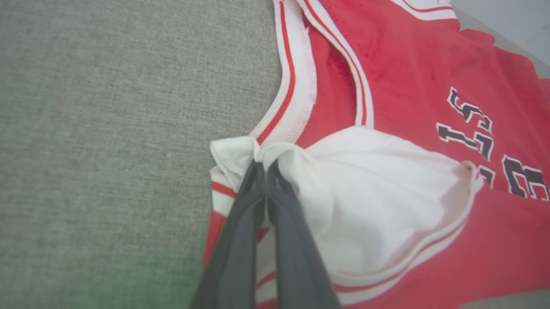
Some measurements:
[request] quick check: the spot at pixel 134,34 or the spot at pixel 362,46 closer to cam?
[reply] spot at pixel 134,34
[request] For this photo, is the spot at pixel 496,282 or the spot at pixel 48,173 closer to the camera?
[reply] spot at pixel 48,173
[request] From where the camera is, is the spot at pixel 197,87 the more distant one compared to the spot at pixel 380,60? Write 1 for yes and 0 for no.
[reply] 0
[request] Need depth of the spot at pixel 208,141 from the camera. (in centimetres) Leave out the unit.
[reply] 10.5
